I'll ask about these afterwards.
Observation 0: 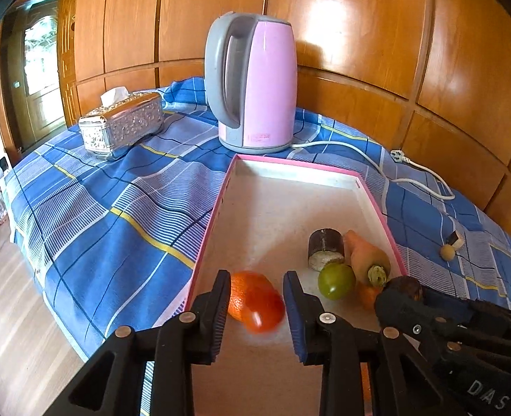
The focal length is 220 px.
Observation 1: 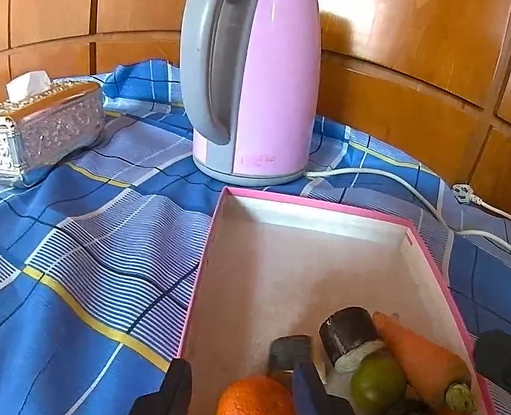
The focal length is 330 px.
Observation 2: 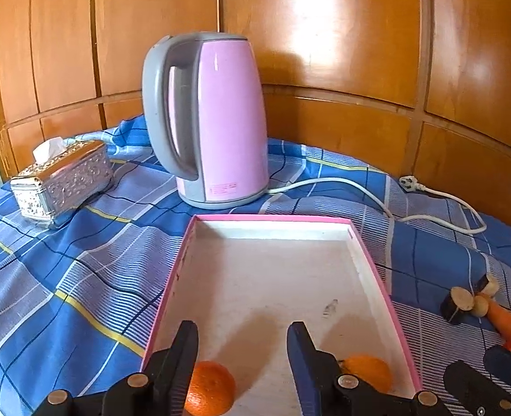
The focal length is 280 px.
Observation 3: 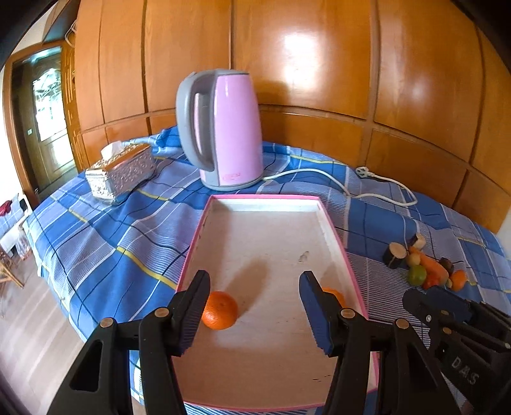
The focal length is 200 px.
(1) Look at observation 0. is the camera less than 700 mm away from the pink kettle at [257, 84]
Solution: Yes
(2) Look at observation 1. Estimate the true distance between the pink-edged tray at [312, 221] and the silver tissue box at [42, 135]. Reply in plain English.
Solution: 332 mm or so.
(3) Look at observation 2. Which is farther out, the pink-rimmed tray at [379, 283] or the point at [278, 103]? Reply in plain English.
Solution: The point at [278, 103], I'd say.
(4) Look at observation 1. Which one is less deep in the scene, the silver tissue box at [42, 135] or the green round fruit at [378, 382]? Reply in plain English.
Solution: Looks like the green round fruit.
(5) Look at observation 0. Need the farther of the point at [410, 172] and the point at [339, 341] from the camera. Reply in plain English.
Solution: The point at [410, 172] is further.
